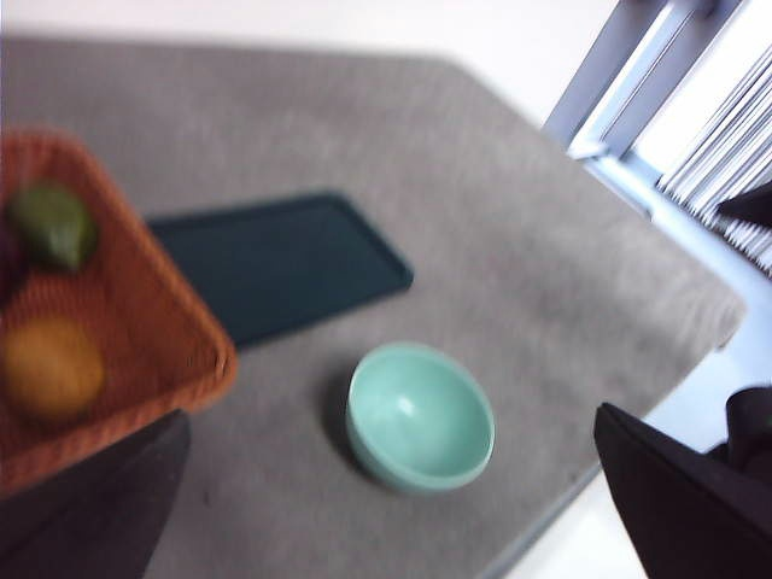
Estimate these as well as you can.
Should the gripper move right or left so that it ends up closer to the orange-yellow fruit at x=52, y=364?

left

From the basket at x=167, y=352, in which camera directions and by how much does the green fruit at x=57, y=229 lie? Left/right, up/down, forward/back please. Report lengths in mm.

left 78 millimetres, up 89 millimetres, back 1 millimetre

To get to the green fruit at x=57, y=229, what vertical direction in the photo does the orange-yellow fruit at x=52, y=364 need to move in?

up

